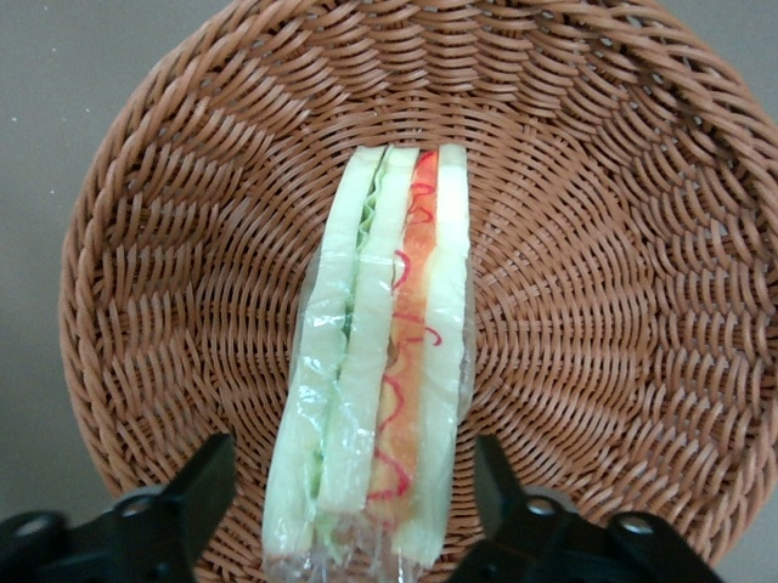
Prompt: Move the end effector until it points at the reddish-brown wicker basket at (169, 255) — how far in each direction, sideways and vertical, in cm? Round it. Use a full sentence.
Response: The horizontal and vertical correction to target the reddish-brown wicker basket at (169, 255) is 9 centimeters to the left and 6 centimeters up.

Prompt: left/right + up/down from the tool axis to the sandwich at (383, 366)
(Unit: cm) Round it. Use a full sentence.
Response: Centering the claw on the sandwich at (383, 366) means moving it 1 centimeter to the right and 4 centimeters up.

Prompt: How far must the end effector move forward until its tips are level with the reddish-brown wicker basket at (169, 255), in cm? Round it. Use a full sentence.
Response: The along-axis distance from the fingertips to the reddish-brown wicker basket at (169, 255) works out to 5 centimeters.

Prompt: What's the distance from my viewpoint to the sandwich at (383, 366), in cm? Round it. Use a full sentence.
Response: The image puts the sandwich at (383, 366) at a depth of 14 centimeters.

